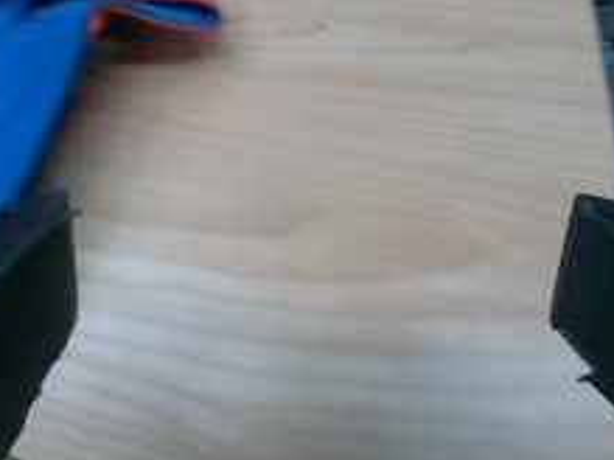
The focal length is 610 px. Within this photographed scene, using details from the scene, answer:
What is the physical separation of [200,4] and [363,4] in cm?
7.7

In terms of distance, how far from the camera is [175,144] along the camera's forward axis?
205 millimetres

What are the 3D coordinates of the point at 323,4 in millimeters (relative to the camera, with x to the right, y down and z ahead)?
(7, -96, 257)

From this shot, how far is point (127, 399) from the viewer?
151 millimetres

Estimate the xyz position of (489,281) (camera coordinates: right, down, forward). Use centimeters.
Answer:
(5.0, 1.4, 17.6)

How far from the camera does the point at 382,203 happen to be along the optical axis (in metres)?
0.192

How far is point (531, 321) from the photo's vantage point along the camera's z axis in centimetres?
16.9

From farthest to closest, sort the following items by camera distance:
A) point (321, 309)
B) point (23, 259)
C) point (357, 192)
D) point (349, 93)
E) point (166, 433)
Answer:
point (349, 93) > point (357, 192) > point (321, 309) > point (166, 433) > point (23, 259)

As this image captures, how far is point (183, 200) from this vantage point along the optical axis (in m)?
0.190

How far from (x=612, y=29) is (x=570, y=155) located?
1.200 meters

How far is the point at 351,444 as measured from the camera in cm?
14.7

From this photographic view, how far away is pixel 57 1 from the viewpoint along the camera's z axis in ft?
0.706

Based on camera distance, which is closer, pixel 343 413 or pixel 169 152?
pixel 343 413

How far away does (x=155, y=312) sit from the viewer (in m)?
0.166

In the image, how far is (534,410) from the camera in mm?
155

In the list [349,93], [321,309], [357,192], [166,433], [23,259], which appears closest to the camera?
[23,259]

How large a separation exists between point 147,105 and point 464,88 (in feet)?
0.380

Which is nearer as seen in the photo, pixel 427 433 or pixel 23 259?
pixel 23 259

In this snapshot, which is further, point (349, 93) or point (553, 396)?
point (349, 93)

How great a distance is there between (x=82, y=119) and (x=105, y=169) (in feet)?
0.091

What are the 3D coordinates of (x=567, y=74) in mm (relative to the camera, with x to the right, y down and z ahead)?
(96, -58, 231)

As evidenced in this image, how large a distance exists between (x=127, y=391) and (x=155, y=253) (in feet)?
0.139

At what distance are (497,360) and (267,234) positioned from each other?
7.2cm
